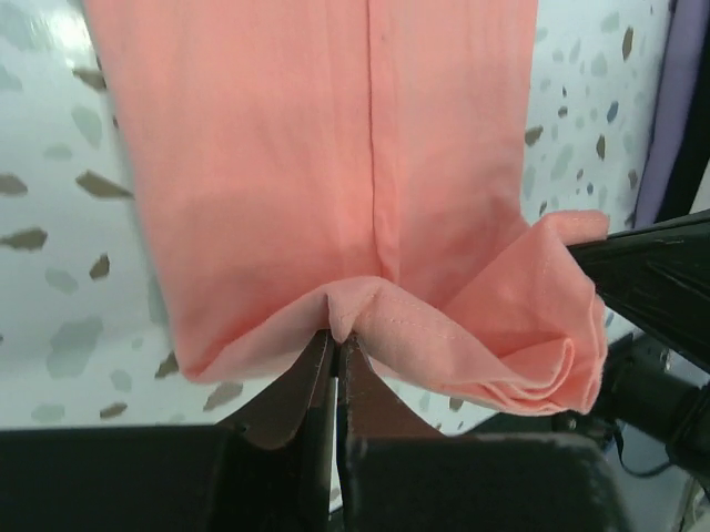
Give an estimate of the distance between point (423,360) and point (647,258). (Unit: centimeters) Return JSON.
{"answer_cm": 10.2}

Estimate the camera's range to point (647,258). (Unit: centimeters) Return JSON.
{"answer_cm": 16.9}

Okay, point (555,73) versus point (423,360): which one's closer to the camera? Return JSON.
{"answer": "point (423,360)"}

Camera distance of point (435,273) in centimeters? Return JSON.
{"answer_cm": 25.4}

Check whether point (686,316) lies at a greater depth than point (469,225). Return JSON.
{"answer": false}

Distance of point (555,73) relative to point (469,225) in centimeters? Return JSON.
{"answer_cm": 11.4}

